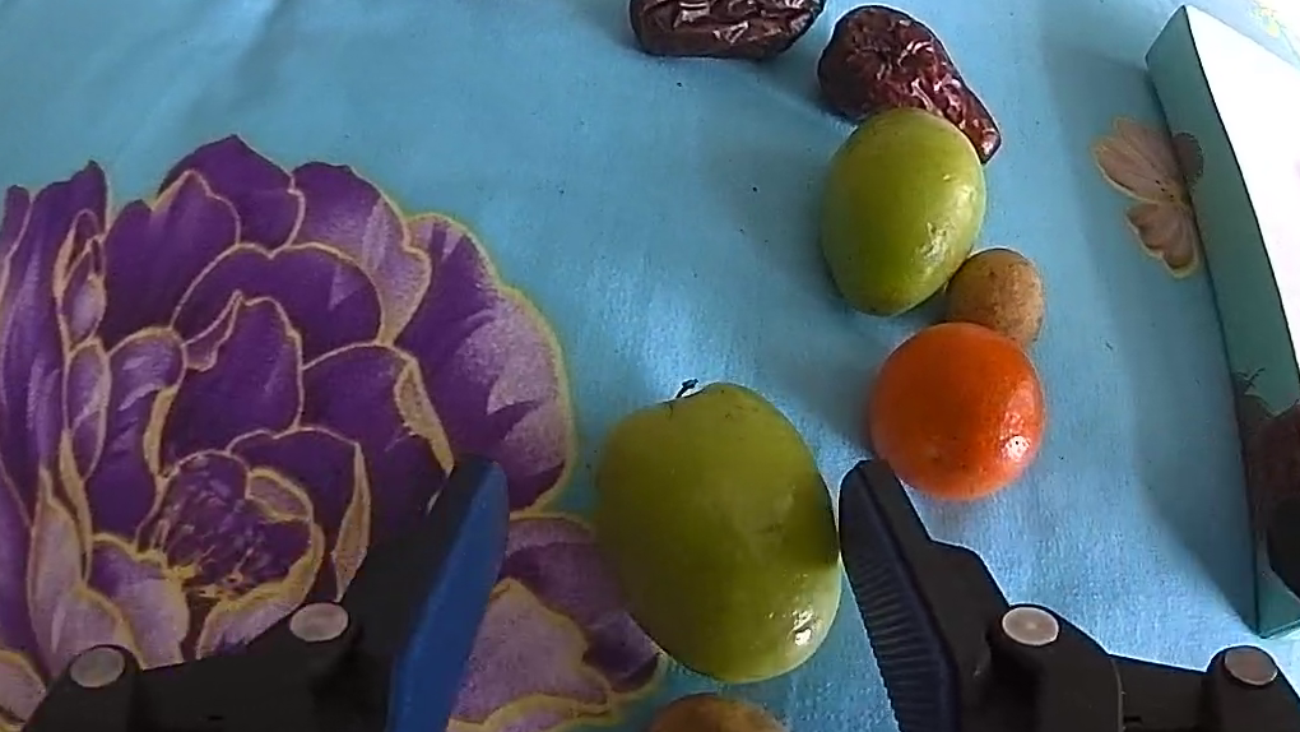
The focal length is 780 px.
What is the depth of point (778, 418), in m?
0.124
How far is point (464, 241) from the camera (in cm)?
16.0
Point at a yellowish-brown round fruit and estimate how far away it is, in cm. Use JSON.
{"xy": [996, 291], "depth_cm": 16.1}
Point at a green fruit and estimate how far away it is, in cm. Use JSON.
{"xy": [713, 497], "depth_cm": 11.1}
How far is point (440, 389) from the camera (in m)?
0.141
